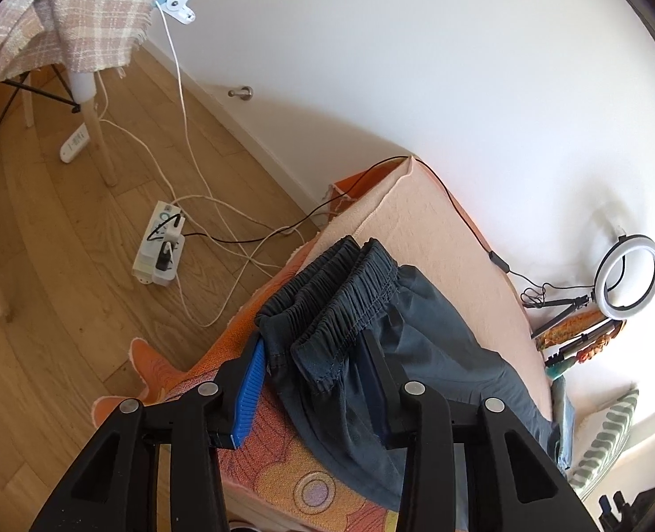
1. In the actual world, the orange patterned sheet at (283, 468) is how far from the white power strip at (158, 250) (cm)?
39.4 centimeters
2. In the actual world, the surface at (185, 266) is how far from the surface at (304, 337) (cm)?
45.6 centimeters
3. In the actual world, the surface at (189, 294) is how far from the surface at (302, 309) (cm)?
41.0 centimeters
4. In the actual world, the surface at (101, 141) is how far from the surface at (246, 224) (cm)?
38.7 centimeters
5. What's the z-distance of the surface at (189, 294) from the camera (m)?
0.458 meters
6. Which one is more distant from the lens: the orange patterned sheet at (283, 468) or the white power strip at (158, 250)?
the white power strip
